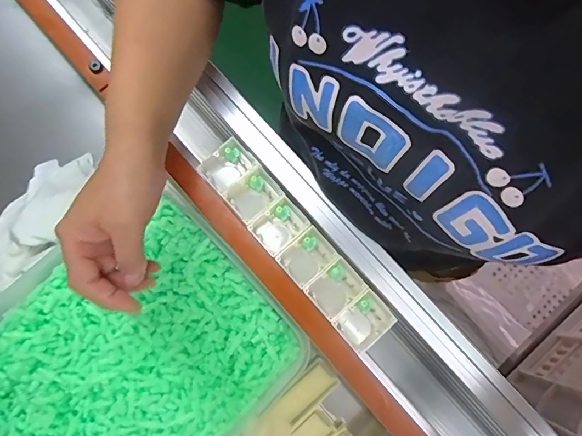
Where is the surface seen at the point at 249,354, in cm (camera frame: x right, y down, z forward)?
(-4.1, 13.9, 42.3)

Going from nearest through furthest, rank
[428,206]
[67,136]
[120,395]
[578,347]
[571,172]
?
[571,172], [428,206], [120,395], [578,347], [67,136]

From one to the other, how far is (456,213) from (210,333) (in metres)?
0.28

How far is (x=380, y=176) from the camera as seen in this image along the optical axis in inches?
11.44

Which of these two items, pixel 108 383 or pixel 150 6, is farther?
pixel 108 383

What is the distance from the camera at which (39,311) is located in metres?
0.42

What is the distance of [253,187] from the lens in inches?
14.72

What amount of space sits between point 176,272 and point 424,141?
29.0 centimetres

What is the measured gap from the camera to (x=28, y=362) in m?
0.41

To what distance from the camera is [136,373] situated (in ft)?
1.38

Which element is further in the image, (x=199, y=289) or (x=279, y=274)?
(x=199, y=289)

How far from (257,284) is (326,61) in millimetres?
218

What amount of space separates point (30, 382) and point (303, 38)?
0.41m

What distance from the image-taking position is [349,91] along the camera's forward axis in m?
0.25

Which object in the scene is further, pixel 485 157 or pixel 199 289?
pixel 199 289

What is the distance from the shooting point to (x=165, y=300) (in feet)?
1.40

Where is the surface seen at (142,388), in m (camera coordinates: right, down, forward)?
(-0.143, 0.165, 0.411)

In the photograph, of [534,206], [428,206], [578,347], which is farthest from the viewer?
[578,347]

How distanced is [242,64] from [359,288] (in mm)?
349

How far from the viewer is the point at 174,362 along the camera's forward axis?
42.6 centimetres

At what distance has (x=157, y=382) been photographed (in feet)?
1.36

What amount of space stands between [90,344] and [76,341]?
14mm

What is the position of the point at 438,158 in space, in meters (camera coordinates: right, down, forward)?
(0.087, -0.035, 0.238)
